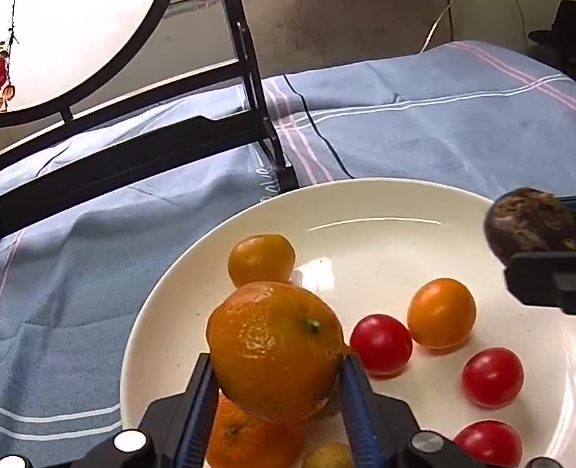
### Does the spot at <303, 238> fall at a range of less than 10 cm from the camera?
No

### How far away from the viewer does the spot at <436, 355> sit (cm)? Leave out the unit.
20

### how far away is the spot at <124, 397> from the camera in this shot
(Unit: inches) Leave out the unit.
7

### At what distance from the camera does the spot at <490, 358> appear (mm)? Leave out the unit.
163

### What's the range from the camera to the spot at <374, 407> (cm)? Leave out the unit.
9

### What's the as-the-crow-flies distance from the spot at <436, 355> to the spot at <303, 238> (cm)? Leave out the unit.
12

